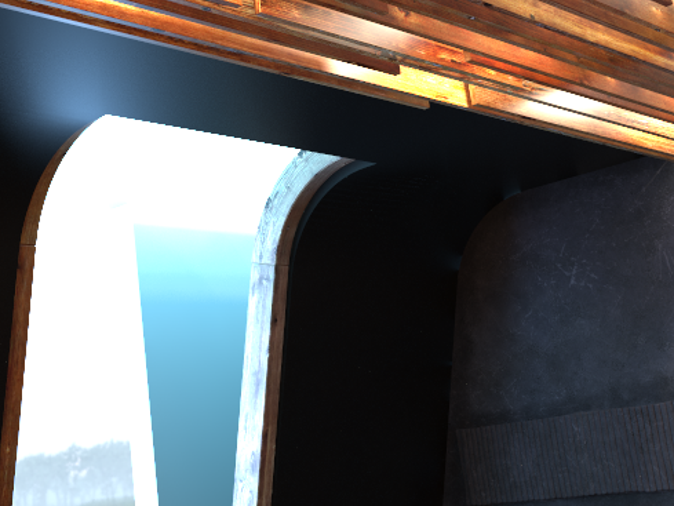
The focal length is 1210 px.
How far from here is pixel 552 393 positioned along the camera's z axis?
7202 millimetres

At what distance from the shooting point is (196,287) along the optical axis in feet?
24.9

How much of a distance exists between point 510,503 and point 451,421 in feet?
1.99

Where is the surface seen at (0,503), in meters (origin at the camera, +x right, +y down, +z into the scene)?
(-1.44, 1.07, 5.15)

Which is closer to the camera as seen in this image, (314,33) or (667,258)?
(314,33)

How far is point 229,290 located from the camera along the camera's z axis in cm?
781

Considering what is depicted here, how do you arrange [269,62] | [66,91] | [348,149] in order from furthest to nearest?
[348,149], [66,91], [269,62]

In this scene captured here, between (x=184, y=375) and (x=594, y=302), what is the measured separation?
2435 mm

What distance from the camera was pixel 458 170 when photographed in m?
6.56

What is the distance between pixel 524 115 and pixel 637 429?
7.90 ft

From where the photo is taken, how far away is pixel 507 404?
7381 mm

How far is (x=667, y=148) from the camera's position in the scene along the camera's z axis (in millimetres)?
6206

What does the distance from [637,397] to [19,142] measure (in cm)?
377

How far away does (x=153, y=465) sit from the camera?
7031 millimetres

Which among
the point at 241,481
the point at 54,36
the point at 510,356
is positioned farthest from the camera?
the point at 510,356

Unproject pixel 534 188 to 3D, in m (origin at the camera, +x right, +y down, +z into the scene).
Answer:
(1.16, -0.39, 7.34)

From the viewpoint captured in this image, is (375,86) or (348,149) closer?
(375,86)

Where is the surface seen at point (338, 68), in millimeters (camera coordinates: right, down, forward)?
(4, -669, 4355)

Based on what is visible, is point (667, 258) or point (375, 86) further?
point (667, 258)

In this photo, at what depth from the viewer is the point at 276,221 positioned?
641 centimetres

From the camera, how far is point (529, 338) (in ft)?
24.0

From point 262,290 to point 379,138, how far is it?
3.97 ft

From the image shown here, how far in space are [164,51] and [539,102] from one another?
1668 millimetres
